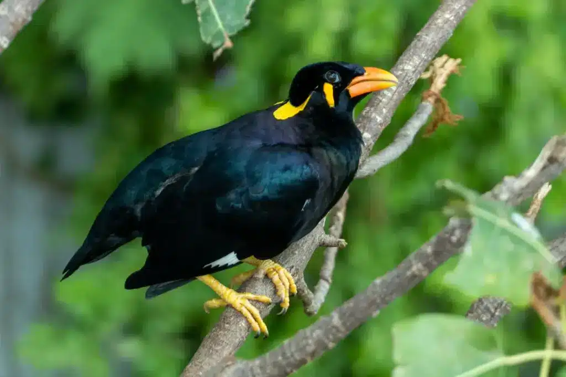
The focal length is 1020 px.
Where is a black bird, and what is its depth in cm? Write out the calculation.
Position in the image: (238, 190)
Opposite edges: (62, 279), (394, 79)
Apparent size = sqrt((394 - 62)**2 + (279 - 79)**2) = 388 px
Physical size ~ 26.5 cm
Depth = focal length * physical size / apparent size = 1020 * 26.5 / 388 = 69.7 cm
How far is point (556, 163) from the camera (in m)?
0.453
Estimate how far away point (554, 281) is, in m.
0.437
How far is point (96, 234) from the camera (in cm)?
73.0
